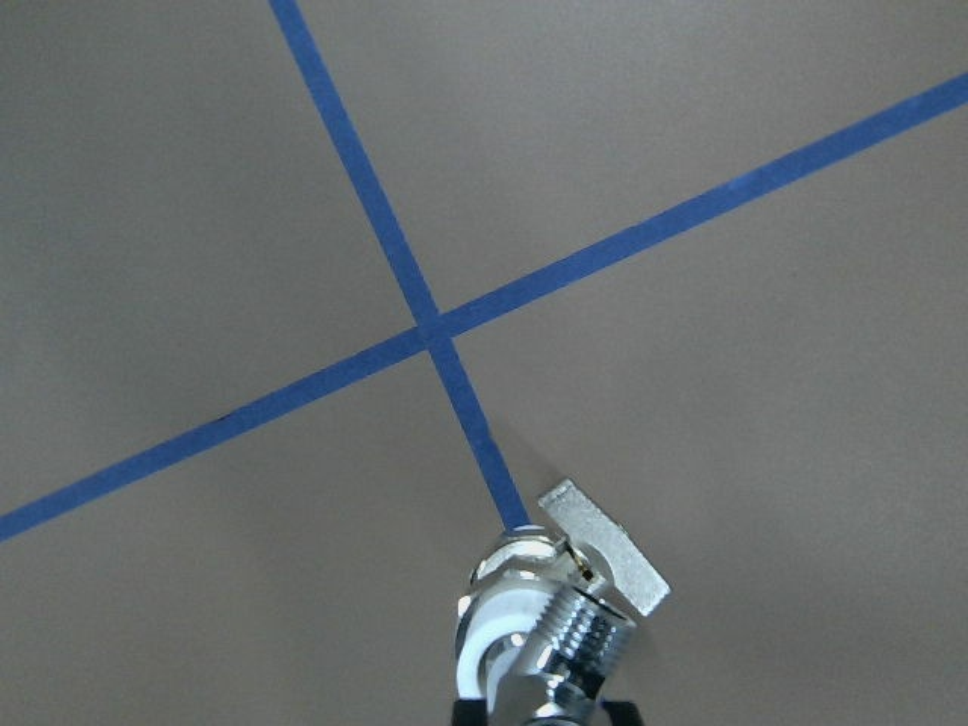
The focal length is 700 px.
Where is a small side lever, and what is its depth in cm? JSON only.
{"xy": [605, 543], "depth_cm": 21.7}
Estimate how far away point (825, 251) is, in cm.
25.7
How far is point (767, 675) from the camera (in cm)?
26.0
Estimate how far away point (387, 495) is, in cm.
27.9
